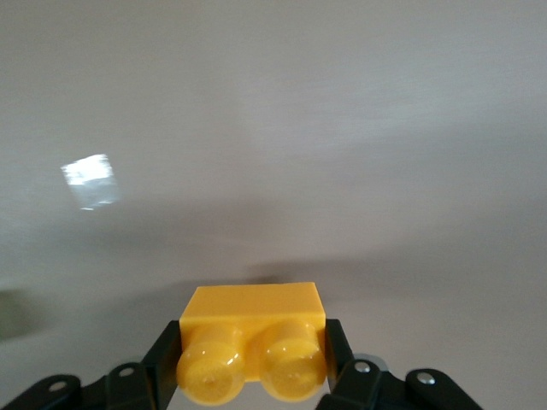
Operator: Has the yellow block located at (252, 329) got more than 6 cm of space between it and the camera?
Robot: Yes
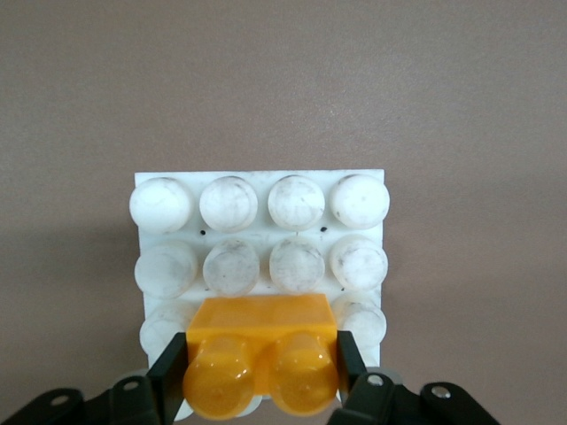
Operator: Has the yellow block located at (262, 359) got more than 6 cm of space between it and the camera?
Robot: Yes
